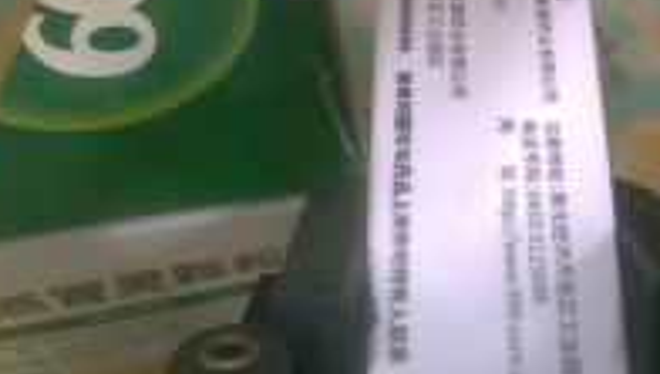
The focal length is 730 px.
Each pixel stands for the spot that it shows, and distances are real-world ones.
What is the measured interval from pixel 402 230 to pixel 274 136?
0.138 feet

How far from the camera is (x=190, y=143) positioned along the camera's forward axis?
11.4 centimetres

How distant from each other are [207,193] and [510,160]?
0.049 m

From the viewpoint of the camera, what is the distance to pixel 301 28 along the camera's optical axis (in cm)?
12.4

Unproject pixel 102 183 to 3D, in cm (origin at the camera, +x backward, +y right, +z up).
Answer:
(-11.0, -3.3, 0.0)

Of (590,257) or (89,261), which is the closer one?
(590,257)

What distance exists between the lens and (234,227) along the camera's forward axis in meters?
0.114

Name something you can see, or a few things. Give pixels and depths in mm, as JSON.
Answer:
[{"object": "green box", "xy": [149, 102], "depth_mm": 115}, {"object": "narrow silver-white box", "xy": [486, 122], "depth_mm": 84}]

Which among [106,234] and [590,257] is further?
[106,234]

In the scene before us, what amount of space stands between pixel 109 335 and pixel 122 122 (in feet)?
0.156

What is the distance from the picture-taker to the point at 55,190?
109mm

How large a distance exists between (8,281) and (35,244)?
1.0cm

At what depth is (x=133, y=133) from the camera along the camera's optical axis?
11.3 cm

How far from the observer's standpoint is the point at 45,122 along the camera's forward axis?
0.113 metres

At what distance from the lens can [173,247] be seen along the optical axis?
0.378 feet

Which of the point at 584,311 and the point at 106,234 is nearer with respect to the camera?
the point at 584,311

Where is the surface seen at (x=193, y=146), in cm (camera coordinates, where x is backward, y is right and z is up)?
(-11.3, -2.0, 0.6)

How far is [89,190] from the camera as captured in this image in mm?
109
